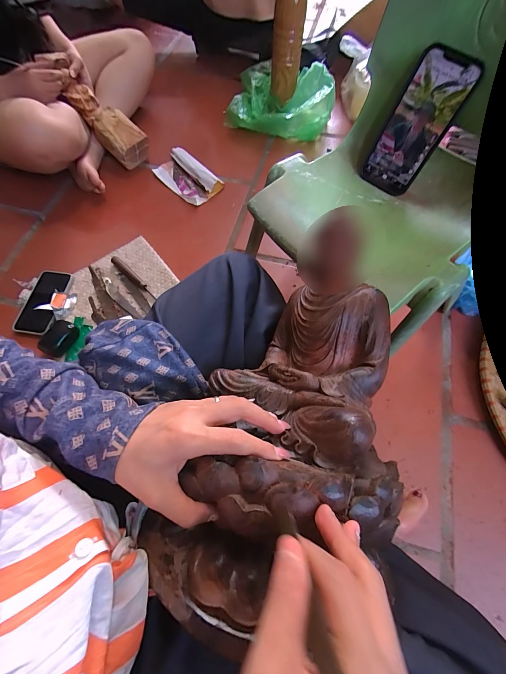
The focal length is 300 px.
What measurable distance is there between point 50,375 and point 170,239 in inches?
23.52

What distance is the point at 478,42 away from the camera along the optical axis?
346 millimetres

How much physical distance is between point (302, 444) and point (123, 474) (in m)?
0.14

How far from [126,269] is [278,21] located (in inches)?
29.69

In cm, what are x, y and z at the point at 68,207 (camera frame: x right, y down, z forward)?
(-48.8, -34.3, 78.4)

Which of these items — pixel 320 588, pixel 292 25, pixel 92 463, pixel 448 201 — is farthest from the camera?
pixel 292 25

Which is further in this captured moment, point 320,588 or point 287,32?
point 287,32

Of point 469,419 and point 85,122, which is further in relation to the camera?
point 85,122

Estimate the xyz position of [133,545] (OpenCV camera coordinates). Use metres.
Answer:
(-0.100, 0.175, 0.249)

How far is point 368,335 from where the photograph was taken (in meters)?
0.30

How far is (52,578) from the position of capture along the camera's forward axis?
200 mm

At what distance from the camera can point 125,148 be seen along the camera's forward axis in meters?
0.78

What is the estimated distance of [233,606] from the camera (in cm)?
20.3

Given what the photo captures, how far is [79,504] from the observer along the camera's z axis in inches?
9.17

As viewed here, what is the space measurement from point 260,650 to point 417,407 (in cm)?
51.8

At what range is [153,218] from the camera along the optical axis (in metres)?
0.78

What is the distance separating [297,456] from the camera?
246mm

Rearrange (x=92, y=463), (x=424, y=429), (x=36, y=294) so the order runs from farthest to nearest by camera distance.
(x=36, y=294) → (x=424, y=429) → (x=92, y=463)

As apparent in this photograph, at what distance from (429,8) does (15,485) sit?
2.156 feet

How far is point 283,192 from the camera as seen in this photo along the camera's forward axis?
0.43 meters

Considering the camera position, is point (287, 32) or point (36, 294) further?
point (287, 32)

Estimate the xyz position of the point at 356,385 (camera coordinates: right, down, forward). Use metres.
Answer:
(0.102, 0.048, 0.293)

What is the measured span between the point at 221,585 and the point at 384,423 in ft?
1.39
